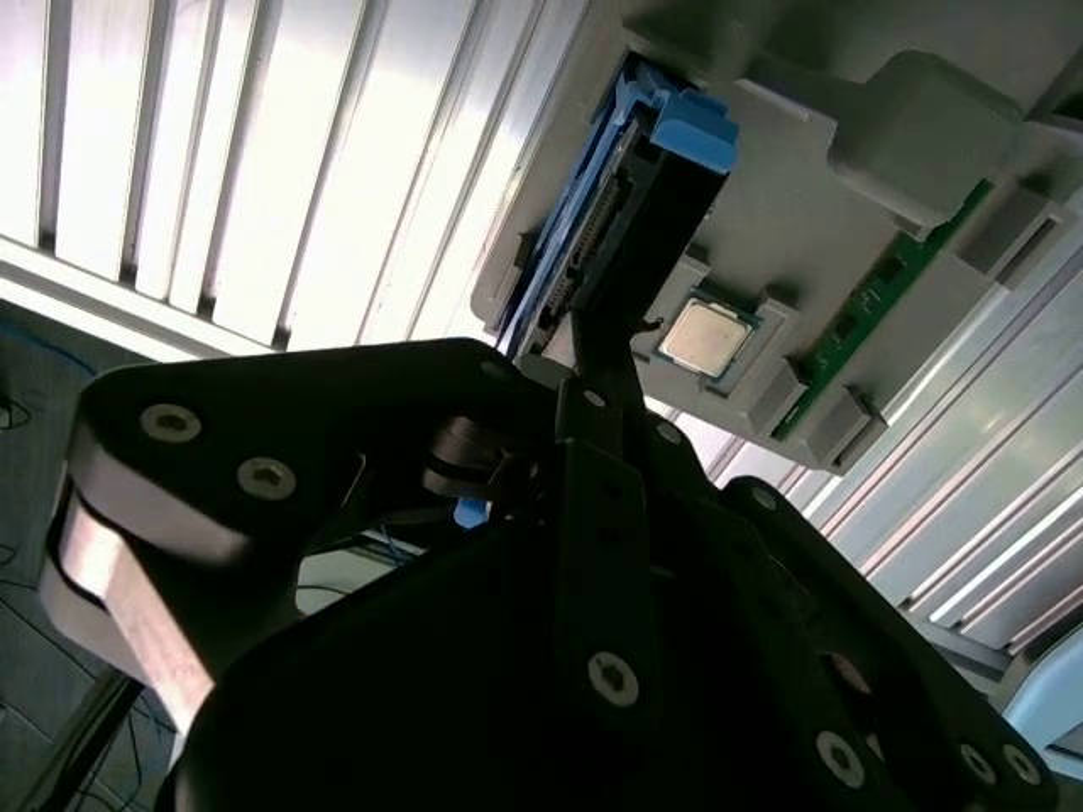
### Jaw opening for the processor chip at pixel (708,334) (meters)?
0.031 meters

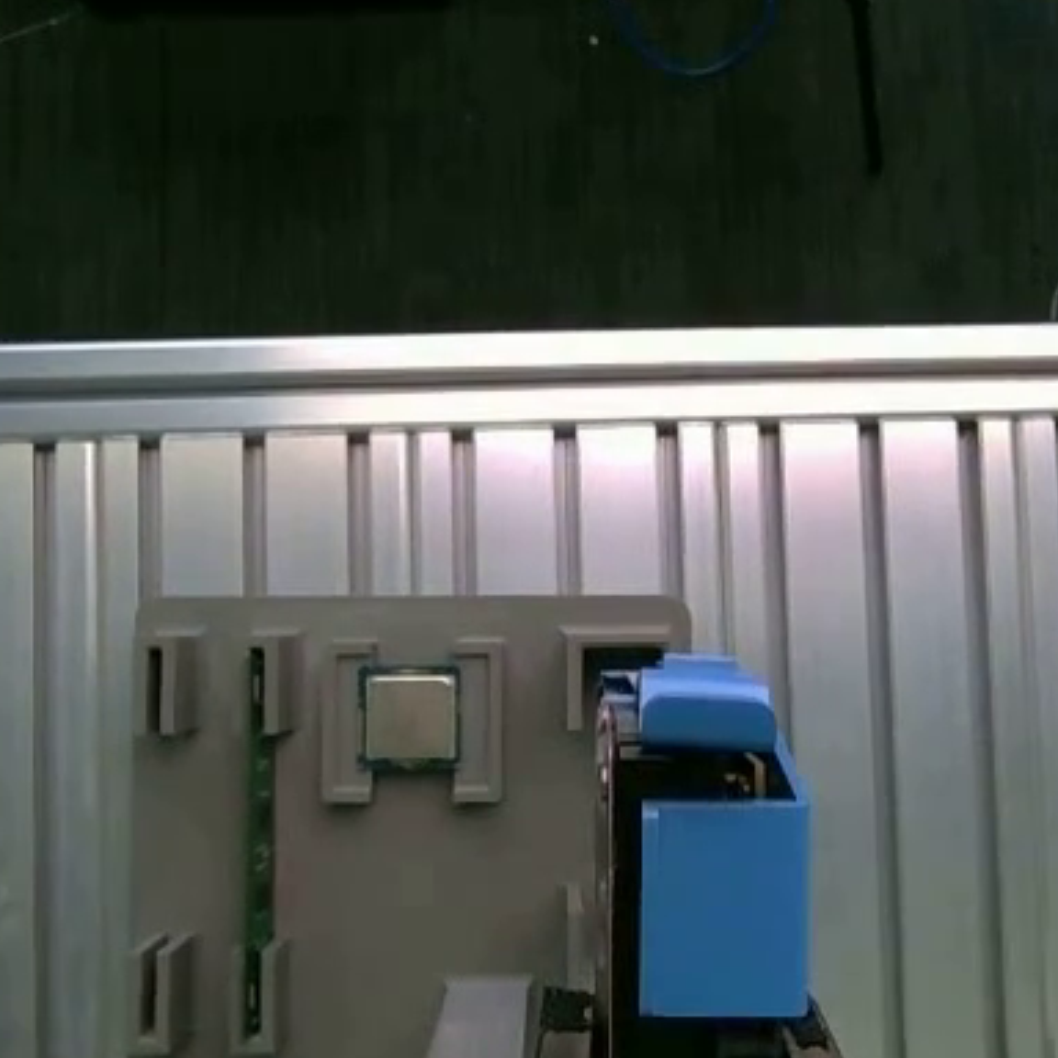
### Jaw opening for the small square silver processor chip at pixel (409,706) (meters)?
0.033 meters

